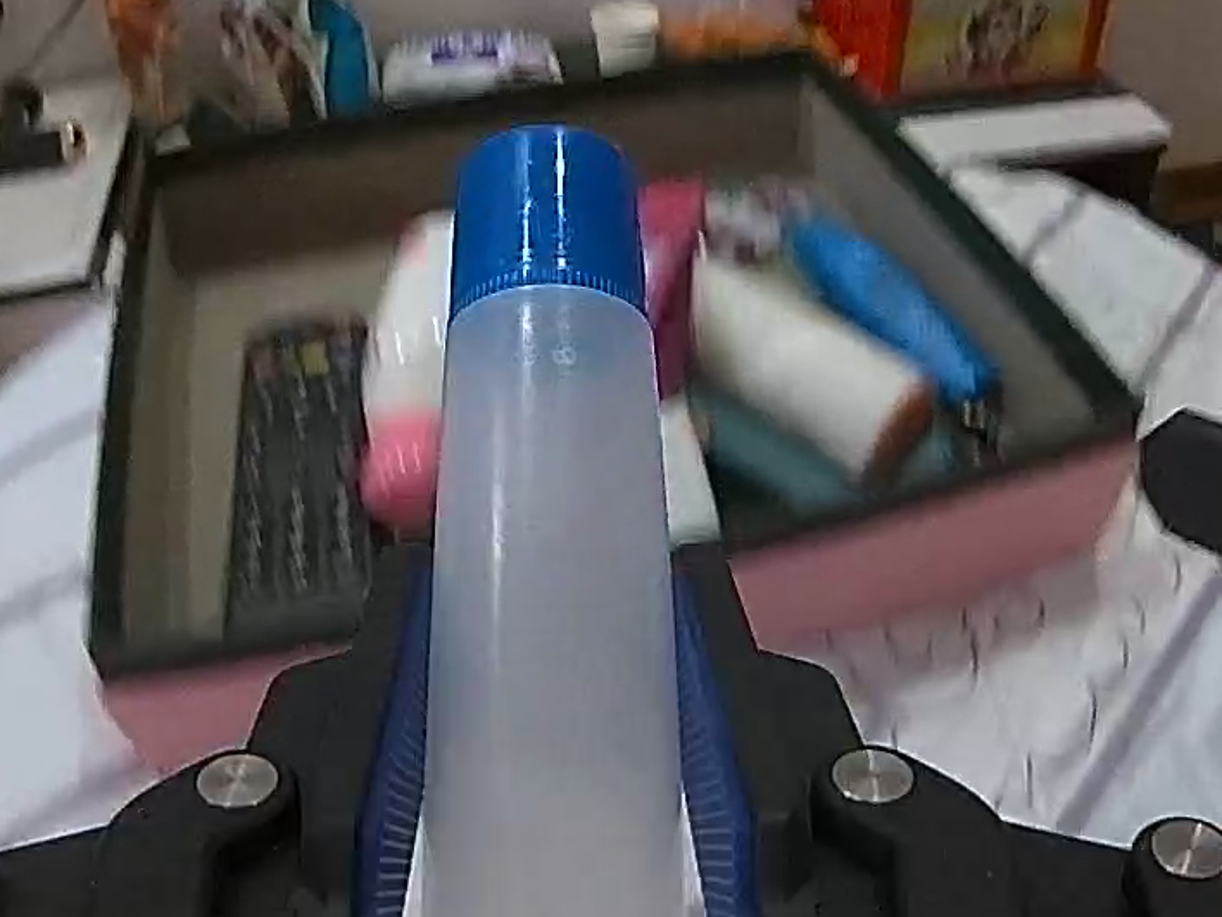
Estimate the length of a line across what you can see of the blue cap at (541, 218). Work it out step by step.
Real size ≈ 2.3 cm
Opposite edges: (454, 222), (637, 215)
Size in the image = √((637 - 454)² + (222 - 215)²) = 183 px
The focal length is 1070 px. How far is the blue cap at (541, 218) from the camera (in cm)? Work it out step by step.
Distance = focal length × real size / size in the image = 1070 × 2.3 / 183 = 13.4 cm
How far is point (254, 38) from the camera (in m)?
1.07
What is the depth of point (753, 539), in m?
0.24
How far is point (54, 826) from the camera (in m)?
0.23
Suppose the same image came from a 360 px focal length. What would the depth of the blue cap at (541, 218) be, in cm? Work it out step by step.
Distance = focal length × real size / size in the image = 360 × 2.3 / 183 = 4.5 cm
